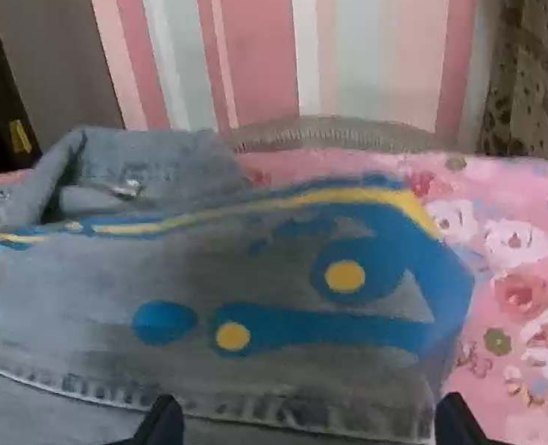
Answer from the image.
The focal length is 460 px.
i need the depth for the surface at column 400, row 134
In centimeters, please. 72.8 cm
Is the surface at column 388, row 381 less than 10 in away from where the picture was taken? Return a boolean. true
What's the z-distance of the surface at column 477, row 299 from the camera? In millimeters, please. 207 mm
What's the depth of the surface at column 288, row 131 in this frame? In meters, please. 0.769 m
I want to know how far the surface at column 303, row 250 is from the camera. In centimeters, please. 18.2 cm
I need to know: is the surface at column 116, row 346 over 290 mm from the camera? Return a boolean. false
